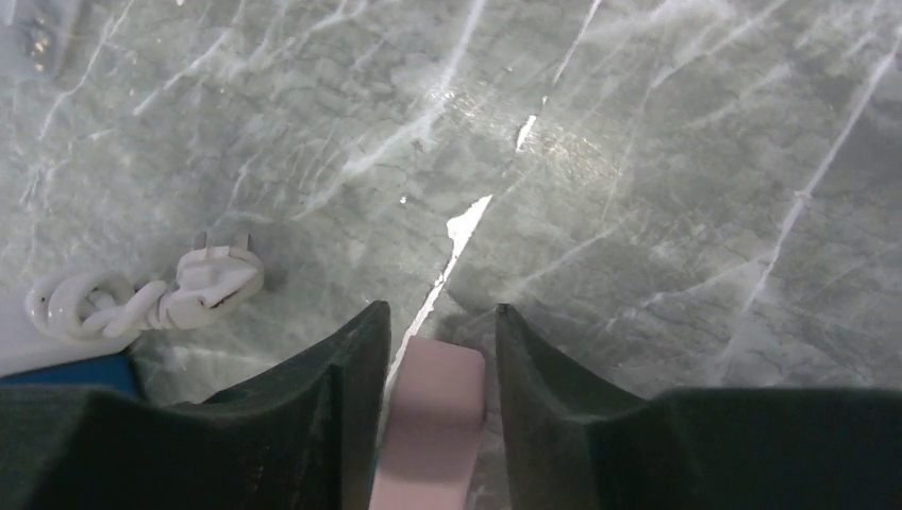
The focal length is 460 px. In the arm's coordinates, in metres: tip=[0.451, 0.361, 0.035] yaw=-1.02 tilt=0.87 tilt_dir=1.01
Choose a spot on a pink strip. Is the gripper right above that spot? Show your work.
Pink strip: at (436, 411)
Spot straight below the gripper: (467, 299)
Error right in the image ≈ 0.008 m, after correcting for the viewing angle (in raw pixels, the point is left of the landing spot)
Error up in the image ≈ -0.025 m
Image right, in the arm's axes = (cos(yaw), sin(yaw)) = (cos(-1.02), sin(-1.02)) = (0.523, -0.852)
Image up, in the arm's axes = (-sin(yaw), cos(yaw)) = (0.852, 0.523)
Move = error right × image right + error up × image up = 0.008 × (0.523, -0.852) + (-0.025) × (0.852, 0.523) = (-0.017, -0.020) m
Goal = tip + move = (0.451, 0.361) + (-0.017, -0.020) = (0.434, 0.341) m
Length of the move = √((-0.017)² + (-0.020)²) = 0.026 m
Lined up (within 0.02 m)? 0.026 ≥ 0.02, so no
